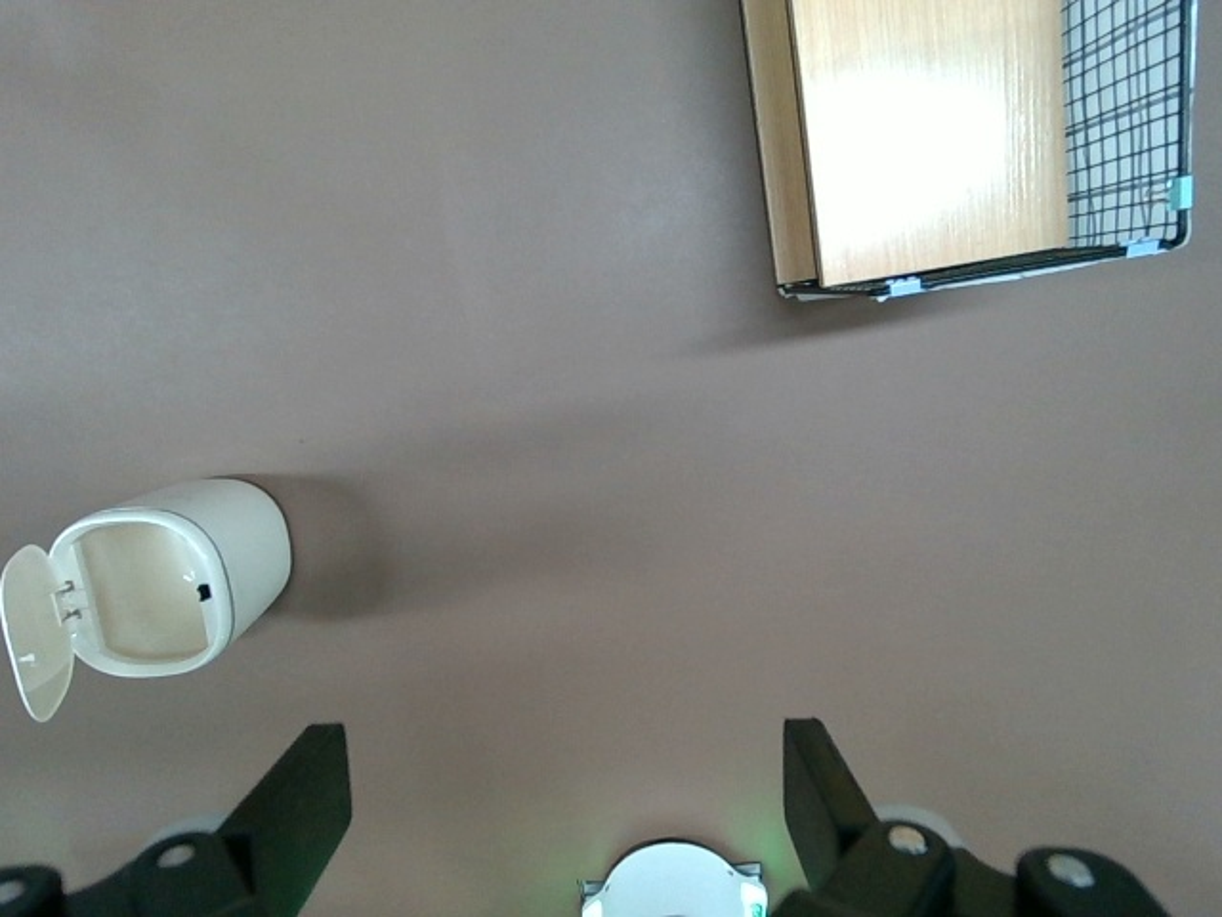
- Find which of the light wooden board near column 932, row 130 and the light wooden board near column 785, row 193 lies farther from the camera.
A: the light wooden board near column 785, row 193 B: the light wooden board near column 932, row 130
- A
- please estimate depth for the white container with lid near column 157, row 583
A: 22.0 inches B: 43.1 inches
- A
